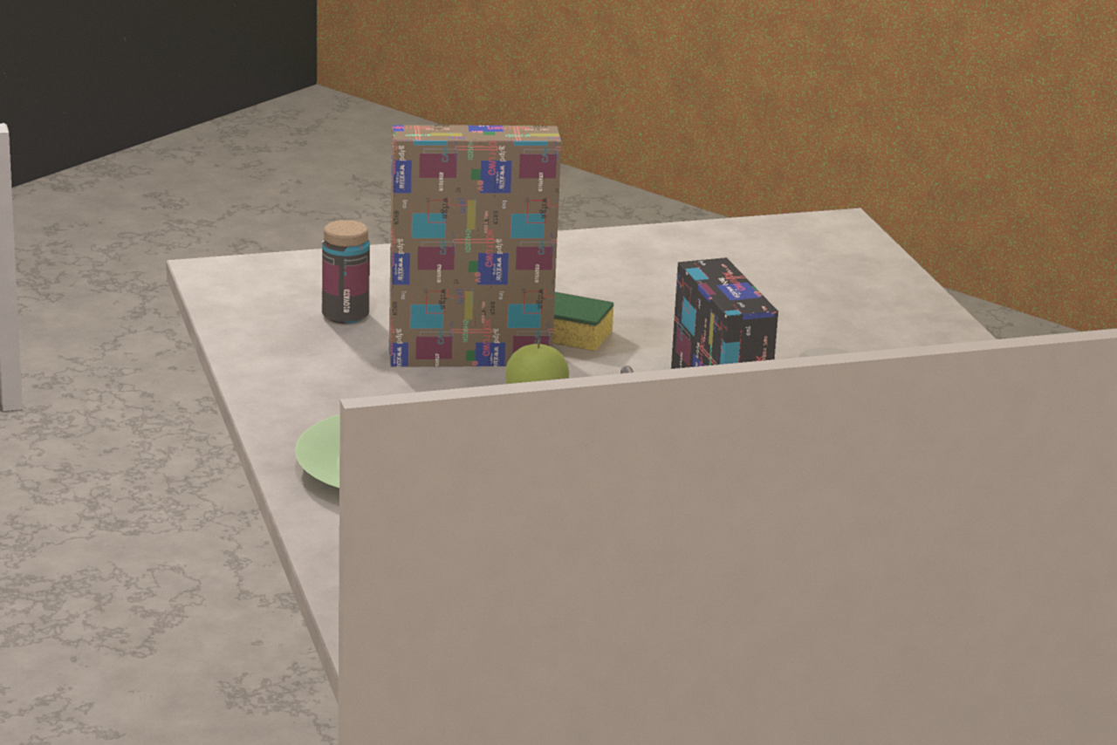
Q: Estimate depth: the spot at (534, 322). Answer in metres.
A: 3.30 m
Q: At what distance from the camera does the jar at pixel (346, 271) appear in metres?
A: 3.38 m
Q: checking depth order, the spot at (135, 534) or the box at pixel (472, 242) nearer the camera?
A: The box at pixel (472, 242)
